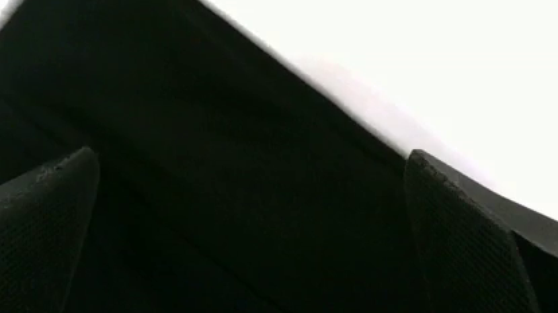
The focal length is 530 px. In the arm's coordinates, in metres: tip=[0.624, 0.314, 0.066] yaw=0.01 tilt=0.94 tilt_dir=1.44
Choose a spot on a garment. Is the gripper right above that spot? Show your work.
Garment: pixel (274, 266)
Spot straight below the gripper: (233, 151)
Offset right in the image ≈ 0.016 m
Offset up in the image ≈ -0.042 m
Image right, in the arm's axes = (cos(yaw), sin(yaw)) = (cos(0.01), sin(0.01)) = (1.000, 0.010)
Image up, in the arm's axes = (-sin(yaw), cos(yaw)) = (-0.010, 1.000)
Move = offset right · image right + offset up · image up = 0.016 · (1.000, 0.010) + (-0.042) · (-0.010, 1.000) = (0.016, -0.042) m
New position = tip + move = (0.624, 0.314) + (0.016, -0.042) = (0.640, 0.272) m
Length of the move = √(0.016² + (-0.042)²) = 0.045 m
Lined up (within 0.02 m)? 0.045 ≥ 0.02, so no
